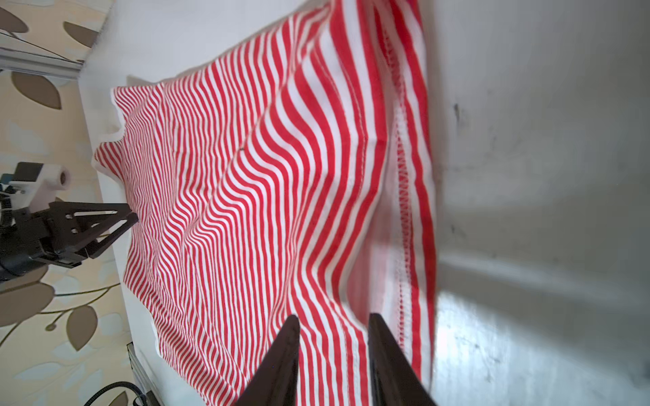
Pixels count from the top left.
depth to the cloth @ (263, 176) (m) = 0.156
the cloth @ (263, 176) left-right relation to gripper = left
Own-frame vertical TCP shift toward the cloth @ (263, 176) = up
